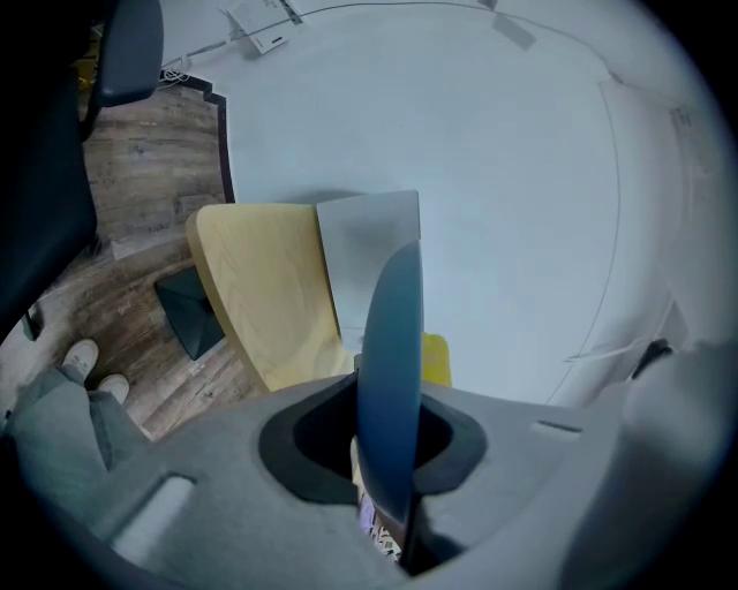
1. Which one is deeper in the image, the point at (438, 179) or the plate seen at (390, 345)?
point at (438, 179)
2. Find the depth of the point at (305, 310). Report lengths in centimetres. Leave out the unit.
36.7
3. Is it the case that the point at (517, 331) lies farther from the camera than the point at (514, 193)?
Yes.
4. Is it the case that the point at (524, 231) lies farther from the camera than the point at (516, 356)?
No.
